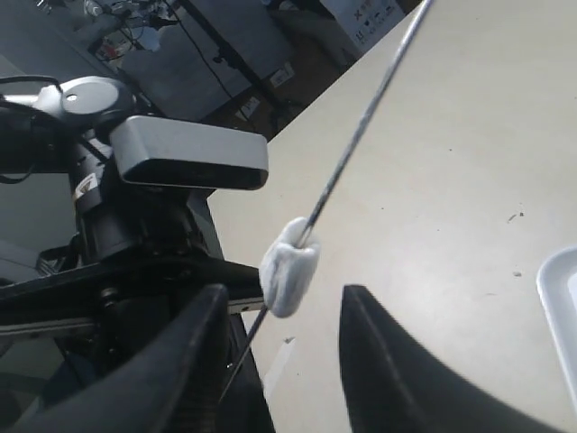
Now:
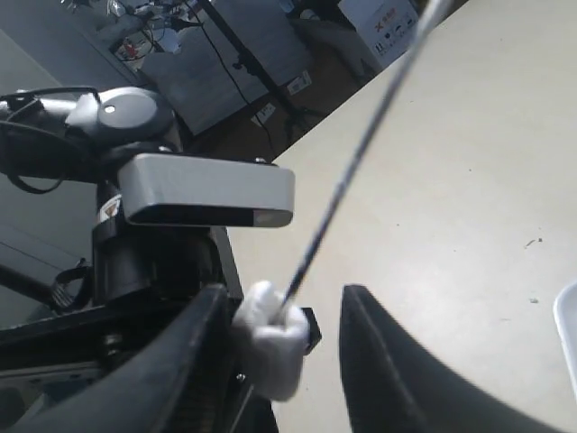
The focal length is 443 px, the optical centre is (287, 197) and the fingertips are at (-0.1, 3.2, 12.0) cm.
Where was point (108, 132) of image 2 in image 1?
[74, 117]
